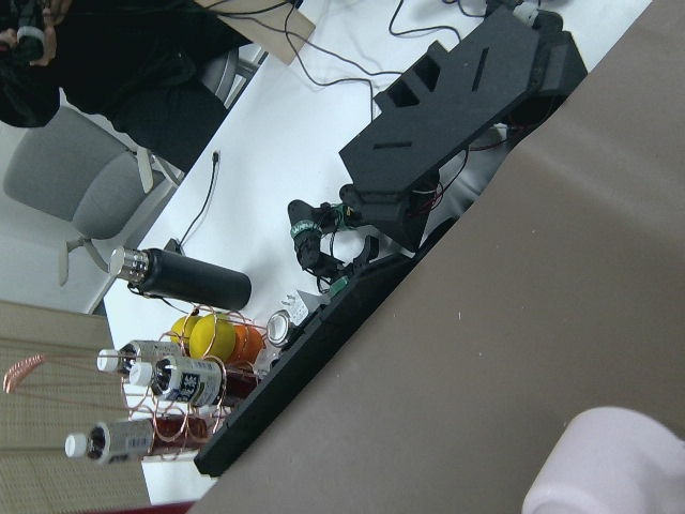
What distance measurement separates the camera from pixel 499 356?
450 mm

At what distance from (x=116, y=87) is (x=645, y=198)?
1.136 m

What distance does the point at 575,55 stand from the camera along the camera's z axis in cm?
47.9

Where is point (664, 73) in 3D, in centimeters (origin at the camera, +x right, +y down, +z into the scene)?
(26.9, -15.6, 41.4)

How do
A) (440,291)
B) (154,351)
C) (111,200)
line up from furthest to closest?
(111,200) > (154,351) > (440,291)

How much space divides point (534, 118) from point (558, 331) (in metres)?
0.216

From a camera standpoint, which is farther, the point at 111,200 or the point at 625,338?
the point at 111,200

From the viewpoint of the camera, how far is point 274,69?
100.3cm

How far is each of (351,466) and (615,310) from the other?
0.992 ft

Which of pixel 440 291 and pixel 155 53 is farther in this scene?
pixel 155 53

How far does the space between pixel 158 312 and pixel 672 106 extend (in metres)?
0.963

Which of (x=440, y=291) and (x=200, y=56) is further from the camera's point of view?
(x=200, y=56)

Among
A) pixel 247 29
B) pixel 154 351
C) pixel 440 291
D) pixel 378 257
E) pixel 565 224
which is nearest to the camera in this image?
pixel 565 224

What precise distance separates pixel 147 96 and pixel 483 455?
1082mm

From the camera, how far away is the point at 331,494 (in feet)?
1.745

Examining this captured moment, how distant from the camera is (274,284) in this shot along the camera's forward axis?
0.837 metres

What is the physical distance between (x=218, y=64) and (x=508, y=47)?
93.0 centimetres

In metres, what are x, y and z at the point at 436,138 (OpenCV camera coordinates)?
(0.097, -0.127, 0.520)

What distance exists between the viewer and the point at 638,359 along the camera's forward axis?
378mm

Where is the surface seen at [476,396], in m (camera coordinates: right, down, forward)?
(0.122, 0.125, 0.455)

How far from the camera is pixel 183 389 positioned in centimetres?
65.3

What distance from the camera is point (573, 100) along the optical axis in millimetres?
462

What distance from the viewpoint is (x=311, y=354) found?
0.560 m
